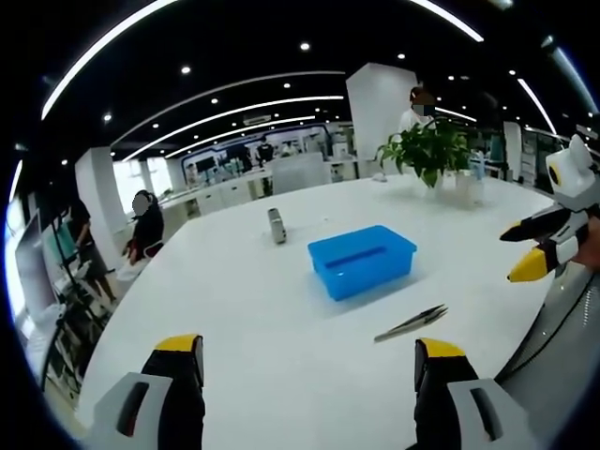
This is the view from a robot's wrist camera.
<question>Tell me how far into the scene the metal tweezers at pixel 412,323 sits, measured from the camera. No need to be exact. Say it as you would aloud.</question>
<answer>twenty-three centimetres</answer>
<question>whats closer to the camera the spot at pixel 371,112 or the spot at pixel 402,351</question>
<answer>the spot at pixel 402,351</answer>
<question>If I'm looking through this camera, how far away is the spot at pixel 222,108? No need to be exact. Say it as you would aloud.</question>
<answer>three hundred thirty-eight centimetres</answer>
